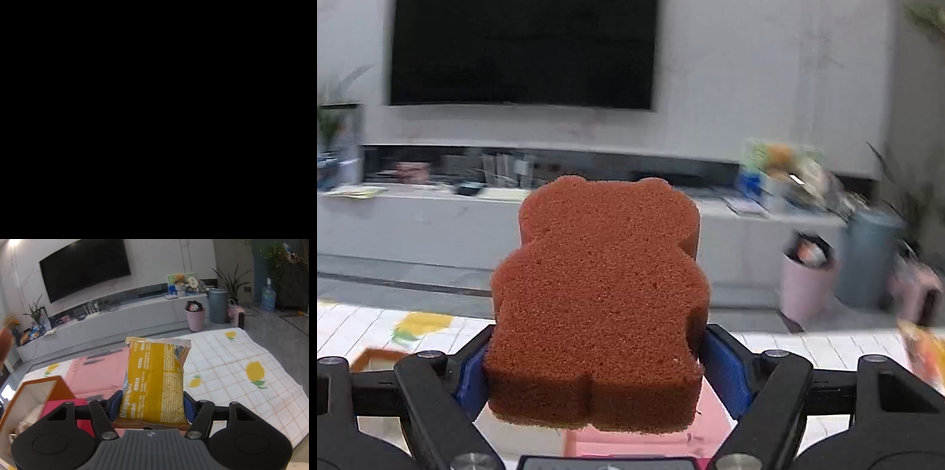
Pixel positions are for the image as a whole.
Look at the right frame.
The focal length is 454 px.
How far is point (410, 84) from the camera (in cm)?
175.8
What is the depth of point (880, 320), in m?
1.493
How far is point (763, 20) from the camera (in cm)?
174.1
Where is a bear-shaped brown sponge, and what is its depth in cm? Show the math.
Location: (599, 306)
Endpoints: (491, 294), (707, 312)
Size in pixels = √((707 - 491)² + (312 - 294)²) = 217 px
True size ≈ 6.2 cm
Depth = focal length · true size / size in pixels = 454 · 6.2 / 217 = 13.0 cm
